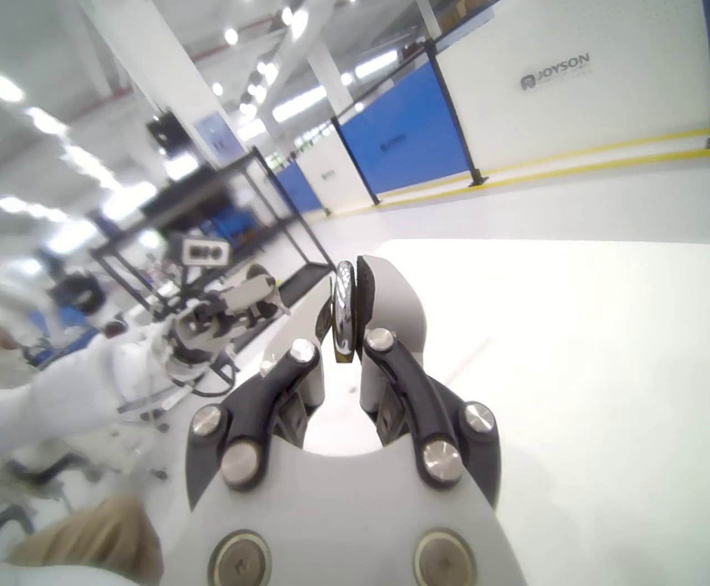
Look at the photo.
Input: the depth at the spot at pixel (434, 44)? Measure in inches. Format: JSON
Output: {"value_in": 74.3}
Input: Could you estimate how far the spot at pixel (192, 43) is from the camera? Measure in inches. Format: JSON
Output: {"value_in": 132.1}
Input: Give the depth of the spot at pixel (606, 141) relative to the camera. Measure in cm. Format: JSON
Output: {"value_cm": 156.0}
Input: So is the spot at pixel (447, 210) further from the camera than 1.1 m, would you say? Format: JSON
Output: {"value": true}
